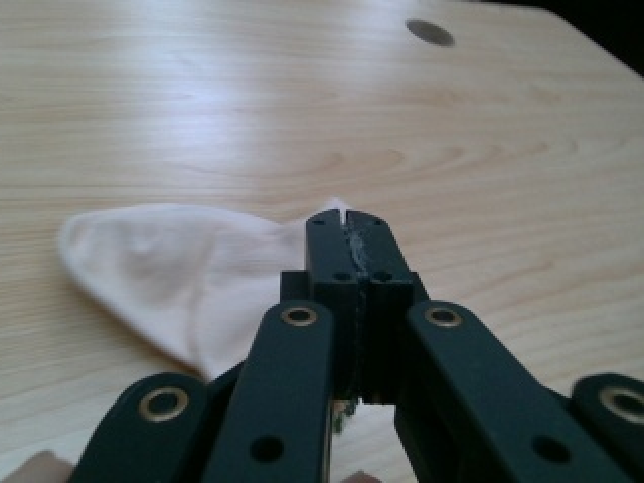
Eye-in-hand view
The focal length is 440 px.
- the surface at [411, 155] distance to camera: 274 mm
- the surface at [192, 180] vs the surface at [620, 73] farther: the surface at [620, 73]
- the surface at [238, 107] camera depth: 256 mm
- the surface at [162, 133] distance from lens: 223 mm
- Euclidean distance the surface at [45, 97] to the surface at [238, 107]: 101 mm
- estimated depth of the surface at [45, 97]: 216 mm
